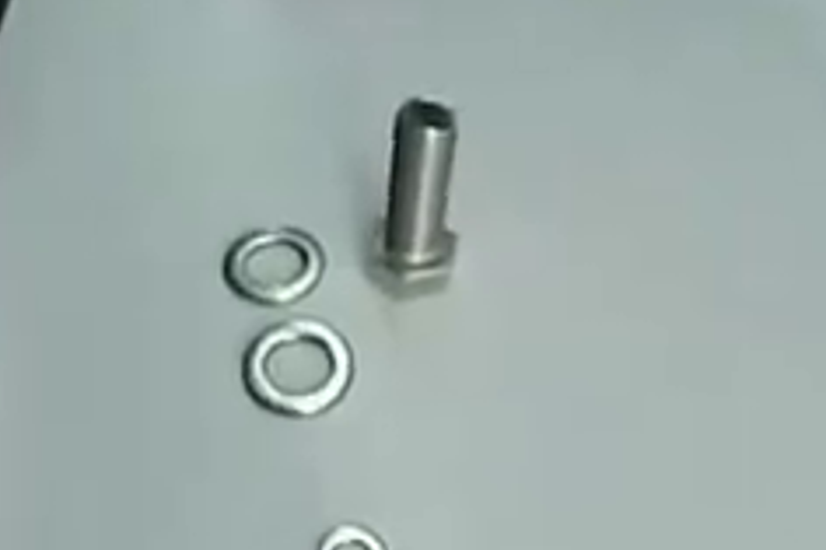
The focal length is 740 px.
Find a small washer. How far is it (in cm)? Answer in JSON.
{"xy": [295, 401], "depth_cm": 22.8}
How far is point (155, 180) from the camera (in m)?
0.287
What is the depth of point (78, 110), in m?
0.316
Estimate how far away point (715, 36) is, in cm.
41.3
